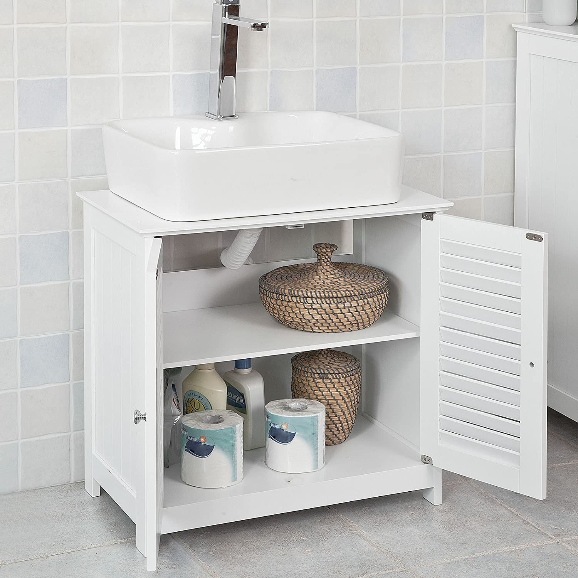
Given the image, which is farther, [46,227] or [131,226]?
[46,227]

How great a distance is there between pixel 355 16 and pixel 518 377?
1.18m

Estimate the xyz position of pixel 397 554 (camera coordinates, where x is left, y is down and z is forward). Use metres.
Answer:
(-0.23, 0.55, 3.79)

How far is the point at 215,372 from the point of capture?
4.25 meters

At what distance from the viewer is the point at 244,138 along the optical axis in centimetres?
429

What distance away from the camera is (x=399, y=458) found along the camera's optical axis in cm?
425

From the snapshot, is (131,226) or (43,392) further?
(43,392)

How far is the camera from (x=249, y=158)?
11.6ft

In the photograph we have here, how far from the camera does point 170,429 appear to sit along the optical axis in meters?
4.19

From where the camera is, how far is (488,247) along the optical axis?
12.2 feet

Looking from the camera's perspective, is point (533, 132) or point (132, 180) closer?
point (132, 180)

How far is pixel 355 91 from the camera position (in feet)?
15.1

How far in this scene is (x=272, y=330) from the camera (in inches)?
165

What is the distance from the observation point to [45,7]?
13.0 ft

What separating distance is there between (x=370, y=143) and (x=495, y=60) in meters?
1.24

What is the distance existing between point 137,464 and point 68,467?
0.87m

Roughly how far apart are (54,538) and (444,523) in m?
0.86

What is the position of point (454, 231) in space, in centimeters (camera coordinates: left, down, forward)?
(-35, -12, 384)

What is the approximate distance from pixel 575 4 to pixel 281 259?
1.01m

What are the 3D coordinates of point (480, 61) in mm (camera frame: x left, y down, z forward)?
(-506, -600, 4819)

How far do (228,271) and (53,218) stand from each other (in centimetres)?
54
